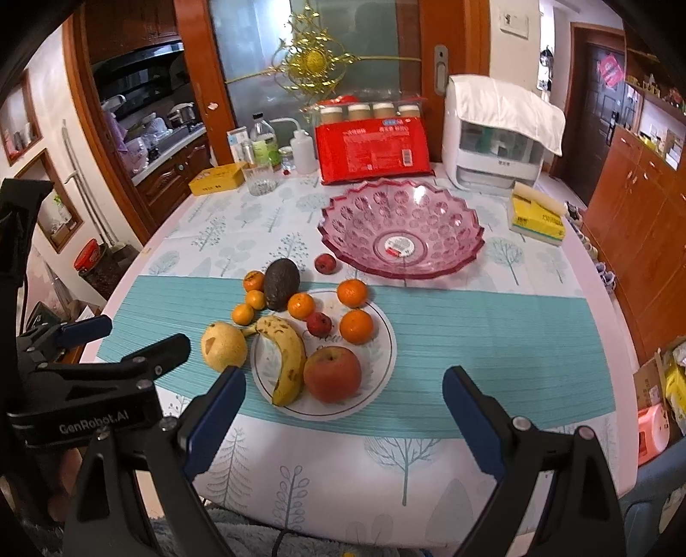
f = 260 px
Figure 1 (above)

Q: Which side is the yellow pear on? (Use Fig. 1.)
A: left
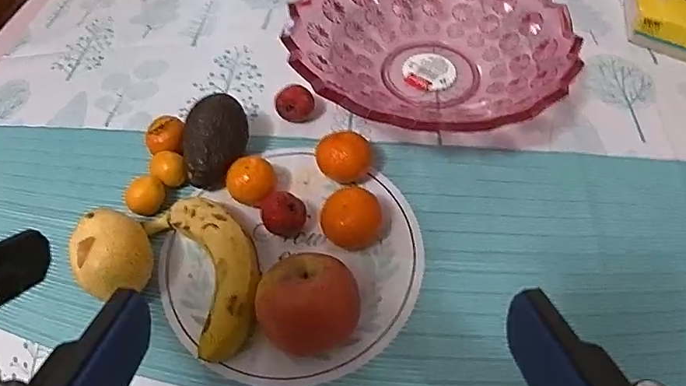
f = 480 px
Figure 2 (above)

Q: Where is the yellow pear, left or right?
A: left
